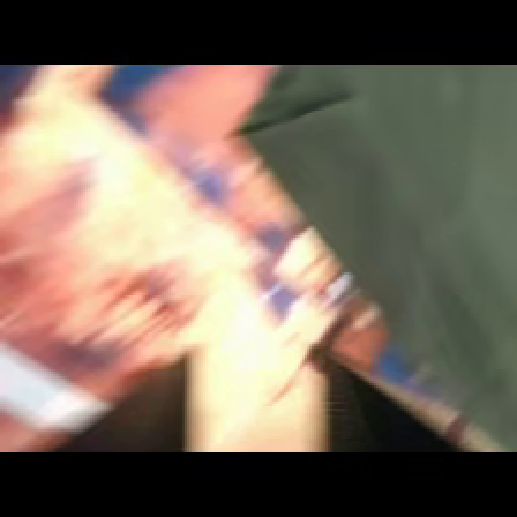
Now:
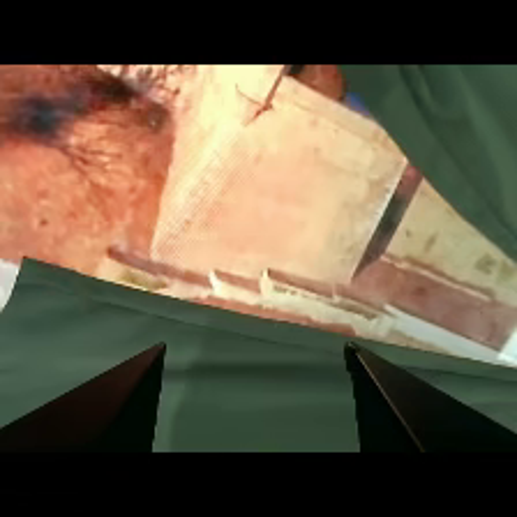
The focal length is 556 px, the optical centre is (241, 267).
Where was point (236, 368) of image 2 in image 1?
out of view
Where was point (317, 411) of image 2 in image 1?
out of view
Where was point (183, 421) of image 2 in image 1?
out of view
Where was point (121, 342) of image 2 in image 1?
out of view
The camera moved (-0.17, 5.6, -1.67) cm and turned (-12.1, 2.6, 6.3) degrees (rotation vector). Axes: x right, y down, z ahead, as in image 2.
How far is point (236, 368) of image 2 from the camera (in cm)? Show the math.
Match in image 1: out of view, so can't triangulate
Depth by eye ≈ 30.8 cm
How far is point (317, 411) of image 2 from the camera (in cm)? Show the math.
Match in image 1: out of view, so can't triangulate
Depth by eye ≈ 32.7 cm
